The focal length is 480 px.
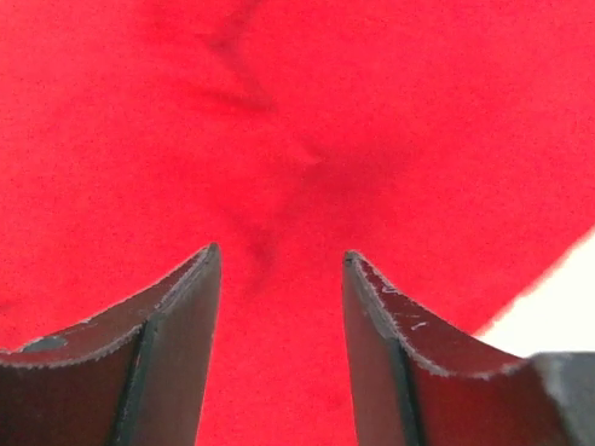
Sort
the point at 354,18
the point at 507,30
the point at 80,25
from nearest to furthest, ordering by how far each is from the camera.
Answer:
the point at 80,25 < the point at 354,18 < the point at 507,30

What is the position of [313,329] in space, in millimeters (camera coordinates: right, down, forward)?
(11, 73, 329)

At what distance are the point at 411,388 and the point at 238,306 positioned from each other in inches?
10.25

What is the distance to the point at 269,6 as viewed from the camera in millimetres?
301

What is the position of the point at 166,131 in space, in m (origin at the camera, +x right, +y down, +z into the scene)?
(-0.082, -0.057, 0.293)

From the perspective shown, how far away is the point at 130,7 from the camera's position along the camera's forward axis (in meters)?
0.281

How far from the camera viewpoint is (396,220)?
33.2 centimetres

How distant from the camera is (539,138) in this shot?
348mm

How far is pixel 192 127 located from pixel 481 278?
23.2 centimetres

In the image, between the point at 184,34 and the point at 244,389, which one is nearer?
the point at 184,34

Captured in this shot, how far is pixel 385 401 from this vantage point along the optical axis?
0.079 metres

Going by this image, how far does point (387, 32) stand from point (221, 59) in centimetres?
11.5

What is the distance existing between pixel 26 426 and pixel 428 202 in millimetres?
311

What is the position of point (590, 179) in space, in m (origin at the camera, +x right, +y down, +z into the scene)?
(0.226, -0.034, 0.360)

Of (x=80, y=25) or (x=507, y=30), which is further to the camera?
(x=507, y=30)

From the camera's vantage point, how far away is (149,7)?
0.927 ft

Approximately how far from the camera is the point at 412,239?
0.336m

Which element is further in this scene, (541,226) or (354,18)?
(541,226)

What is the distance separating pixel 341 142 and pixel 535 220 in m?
0.162

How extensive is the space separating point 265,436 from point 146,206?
0.578 feet

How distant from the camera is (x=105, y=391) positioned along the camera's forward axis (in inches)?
2.55

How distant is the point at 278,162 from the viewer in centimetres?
31.0

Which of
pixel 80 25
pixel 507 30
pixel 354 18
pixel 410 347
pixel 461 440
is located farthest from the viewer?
pixel 507 30
